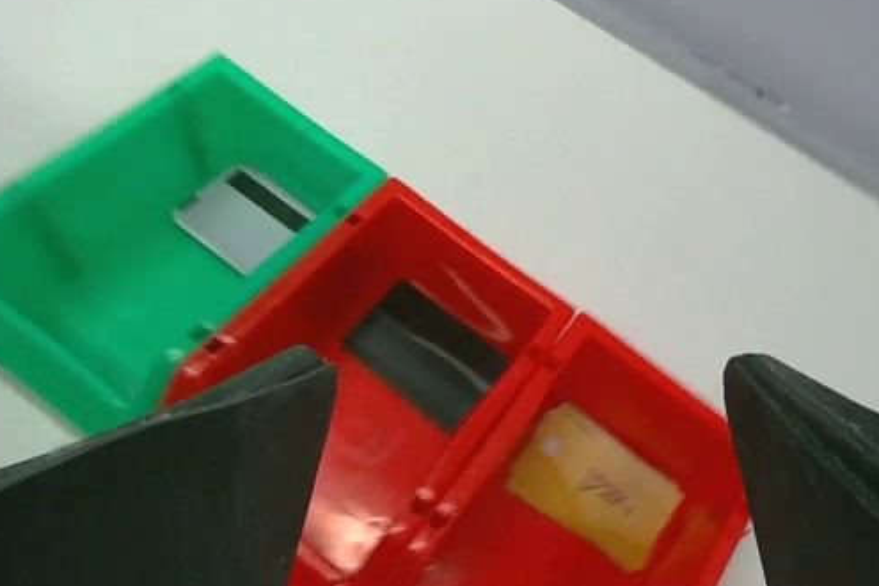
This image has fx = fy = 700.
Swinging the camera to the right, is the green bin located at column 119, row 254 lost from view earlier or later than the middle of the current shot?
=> earlier
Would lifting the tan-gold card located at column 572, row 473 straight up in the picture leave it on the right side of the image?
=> yes
